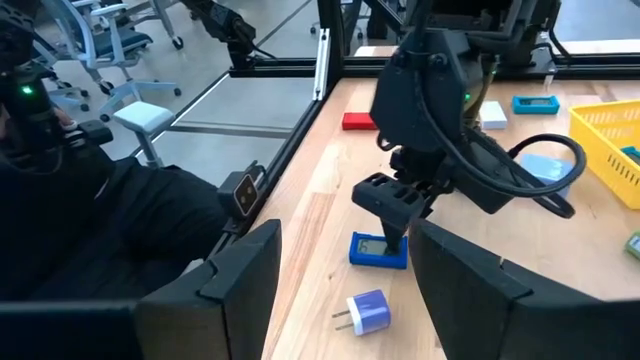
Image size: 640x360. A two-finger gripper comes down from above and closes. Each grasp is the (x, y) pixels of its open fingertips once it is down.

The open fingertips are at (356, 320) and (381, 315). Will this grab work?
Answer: No

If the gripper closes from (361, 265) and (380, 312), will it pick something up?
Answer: No

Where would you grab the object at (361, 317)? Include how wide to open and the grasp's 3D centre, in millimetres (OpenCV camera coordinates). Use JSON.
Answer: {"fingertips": [[341, 326], [397, 309]], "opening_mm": 56, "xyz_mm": [47, 131, 305]}

